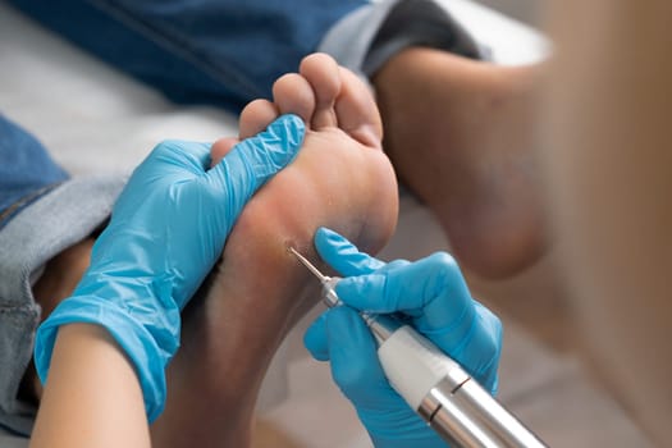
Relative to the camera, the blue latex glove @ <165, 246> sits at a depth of 690mm.
